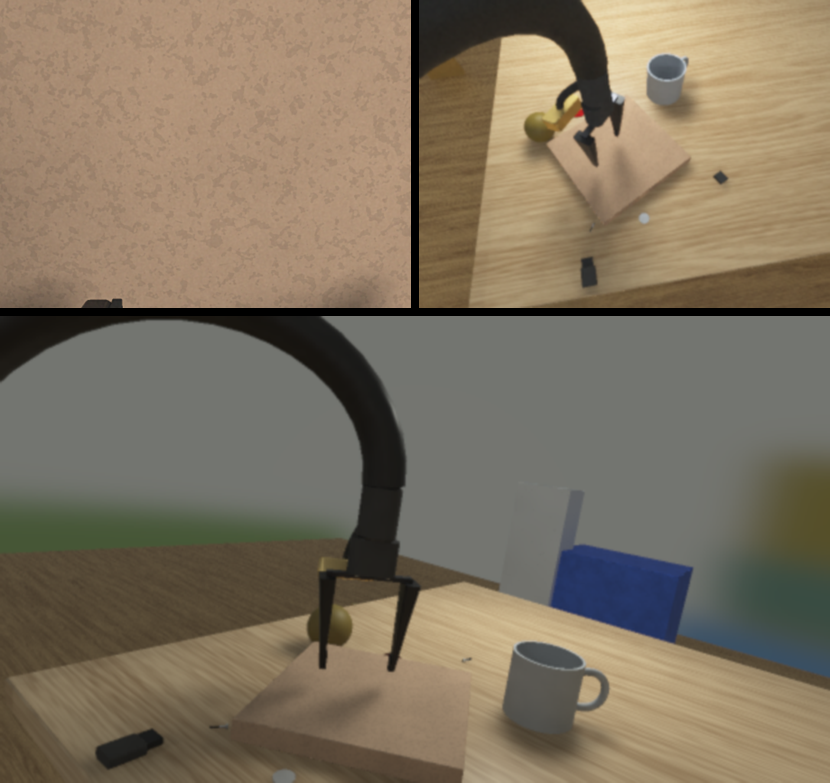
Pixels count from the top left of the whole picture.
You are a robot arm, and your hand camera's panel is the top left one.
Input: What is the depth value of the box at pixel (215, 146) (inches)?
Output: 4.4 inches
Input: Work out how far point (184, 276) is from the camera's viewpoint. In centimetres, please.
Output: 12.2 centimetres
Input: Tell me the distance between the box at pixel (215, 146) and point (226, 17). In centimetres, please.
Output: 3.1 centimetres
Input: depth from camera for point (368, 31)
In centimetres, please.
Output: 10.4 centimetres
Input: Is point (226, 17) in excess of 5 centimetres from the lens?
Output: yes
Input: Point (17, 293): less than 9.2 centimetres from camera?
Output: no
